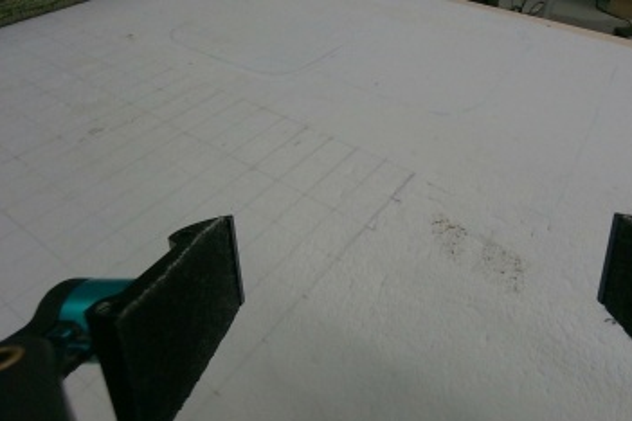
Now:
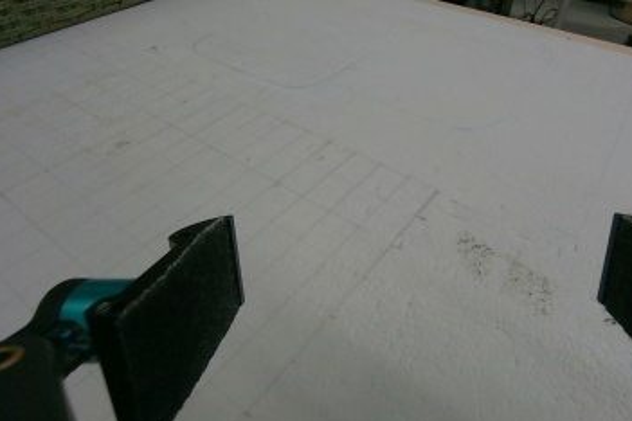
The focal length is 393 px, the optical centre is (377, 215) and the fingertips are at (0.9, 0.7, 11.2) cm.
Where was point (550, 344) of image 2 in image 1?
[520, 320]
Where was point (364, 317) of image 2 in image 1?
[337, 297]
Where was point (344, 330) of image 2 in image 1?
[316, 309]
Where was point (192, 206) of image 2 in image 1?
[165, 192]
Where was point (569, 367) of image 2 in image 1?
[539, 342]
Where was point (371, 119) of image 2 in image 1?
[349, 105]
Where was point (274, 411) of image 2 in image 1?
[244, 389]
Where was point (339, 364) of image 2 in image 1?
[310, 342]
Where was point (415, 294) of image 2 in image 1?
[387, 273]
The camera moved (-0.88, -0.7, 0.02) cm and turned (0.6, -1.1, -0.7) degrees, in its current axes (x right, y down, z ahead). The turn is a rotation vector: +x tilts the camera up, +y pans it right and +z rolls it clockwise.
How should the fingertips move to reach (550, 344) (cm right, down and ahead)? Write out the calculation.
Same point in image 1: (520, 320)
Lens distortion: small
Without the rotation = (520, 320) rotated by (-0.6, 1.1, 0.7) degrees = (528, 327)
Parallax in x = 528 - 550 = -22 px
Pixels from centre = 528 - 377 = 151 px
Depth = (focal length · move right - pixels from centre · move ahead) / parallax = (393 · (-0.88) - 151 · 0.02) / (-22) = (-345.84 - 3.02) / (-22) = -348.86 / (-22) = 15.9 cm
Right of the camera = (x - centre x) · depth / focal length = (550 - 377) · 15.9 / 393 = 7.0 cm
Down from the camera = (y - centre y) · depth / focal length = (344 - 215) · 15.9 / 393 = 5.2 cm
From the fingertips = (right, down, depth) - fingertips = (7.0, 5.2, 15.9) - (0.9, 0.7, 11.2) = (6.1, 4.5, 4.7) cm
Between the fingers? no
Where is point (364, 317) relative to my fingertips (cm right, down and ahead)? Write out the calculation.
Same point in image 1: (337, 297)
Lens distortion: small
Without the rotation = (337, 297) rotated by (-0.6, 1.1, 0.7) degrees = (344, 301)
Parallax in x = 344 - 364 = -20 px
Pixels from centre = 344 - 377 = -33 px
Depth = (focal length · move right - pixels from centre · move ahead) / parallax = (393 · (-0.88) - (-33) · 0.02) / (-20) = (-345.84 - (-0.66)) / (-20) = -345.18 / (-20) = 17.3 cm
Right of the camera = (x - centre x) · depth / focal length = (364 - 377) · 17.3 / 393 = -0.6 cm
Down from the camera = (y - centre y) · depth / focal length = (317 - 215) · 17.3 / 393 = 4.5 cm
From the fingertips = (right, down, depth) - fingertips = (-0.6, 4.5, 17.3) - (0.9, 0.7, 11.2) = (-1.5, 3.8, 6.1) cm
Between the fingers? no
